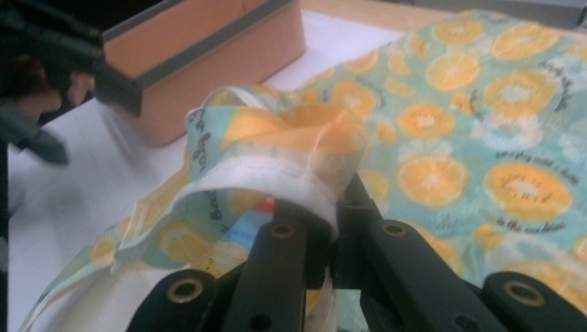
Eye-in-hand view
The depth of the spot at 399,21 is 42 cm.
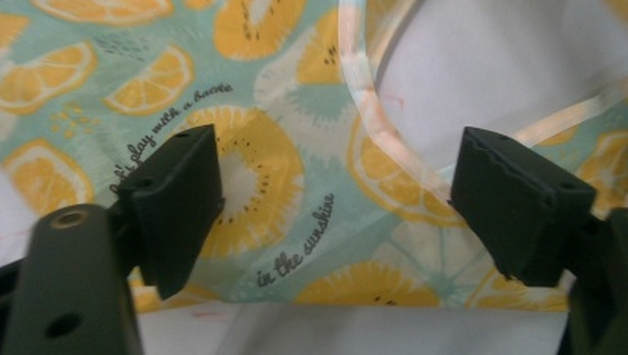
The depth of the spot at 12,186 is 14 cm.
